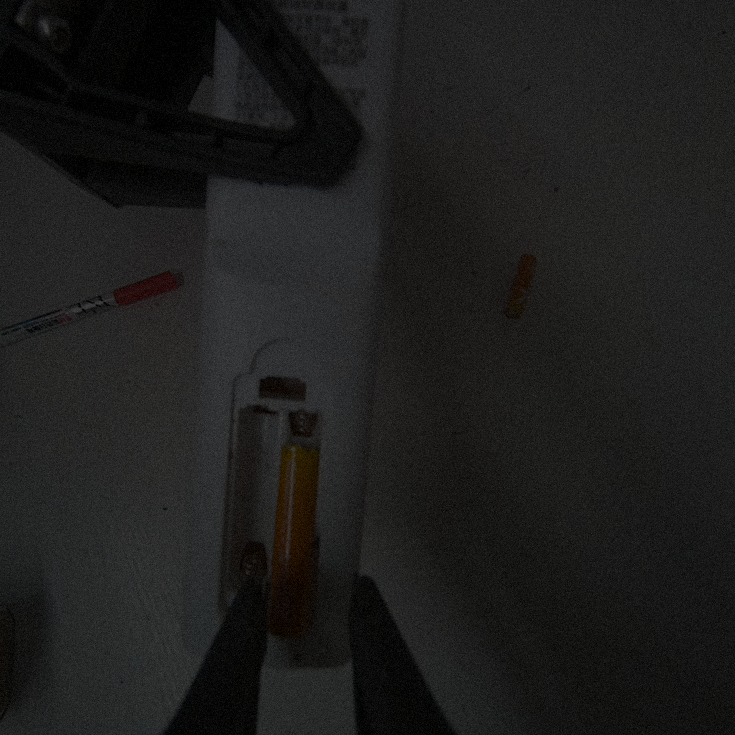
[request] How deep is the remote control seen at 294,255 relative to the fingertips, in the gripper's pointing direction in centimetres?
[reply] 4.2
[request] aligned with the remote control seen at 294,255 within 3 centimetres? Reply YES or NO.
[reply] NO
